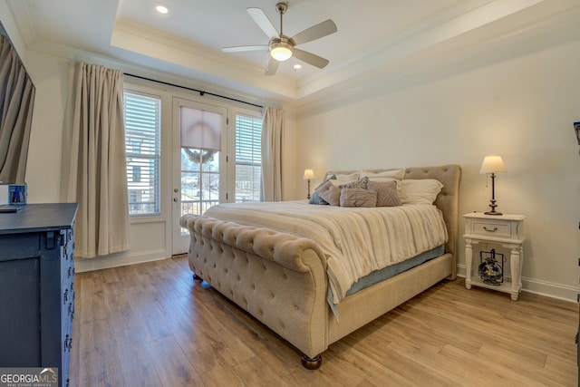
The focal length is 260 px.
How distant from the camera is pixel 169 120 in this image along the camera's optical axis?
3.89 meters

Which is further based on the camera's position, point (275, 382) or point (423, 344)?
point (423, 344)

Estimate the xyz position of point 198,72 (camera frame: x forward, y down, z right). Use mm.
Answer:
(3738, -1735, -1301)

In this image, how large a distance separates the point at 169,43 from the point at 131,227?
251cm

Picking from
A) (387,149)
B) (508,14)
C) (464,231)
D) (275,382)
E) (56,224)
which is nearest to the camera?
(56,224)

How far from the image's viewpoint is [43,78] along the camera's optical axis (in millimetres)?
3025

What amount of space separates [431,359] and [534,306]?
1.50 metres

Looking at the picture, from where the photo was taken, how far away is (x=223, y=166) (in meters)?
4.46

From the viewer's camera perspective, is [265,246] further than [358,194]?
No

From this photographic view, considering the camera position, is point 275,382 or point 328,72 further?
point 328,72

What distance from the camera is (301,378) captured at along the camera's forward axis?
1.46 meters

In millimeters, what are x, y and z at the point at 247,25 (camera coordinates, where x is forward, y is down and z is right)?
(3115, -1996, -502)

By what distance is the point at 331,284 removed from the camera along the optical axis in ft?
5.09

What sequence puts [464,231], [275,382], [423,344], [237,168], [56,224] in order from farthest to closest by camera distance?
[237,168] → [464,231] → [423,344] → [275,382] → [56,224]

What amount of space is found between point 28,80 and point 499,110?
4.33 meters

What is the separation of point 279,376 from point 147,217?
3.07m

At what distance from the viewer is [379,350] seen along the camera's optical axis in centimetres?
173

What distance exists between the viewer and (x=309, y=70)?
430 cm

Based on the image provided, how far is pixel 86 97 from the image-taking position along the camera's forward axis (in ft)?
10.3

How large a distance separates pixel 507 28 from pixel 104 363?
4409 millimetres

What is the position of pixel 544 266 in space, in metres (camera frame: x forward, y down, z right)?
(2.59, 0.72, 2.52)

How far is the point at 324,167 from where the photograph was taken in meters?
4.88

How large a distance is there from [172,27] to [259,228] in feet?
9.40
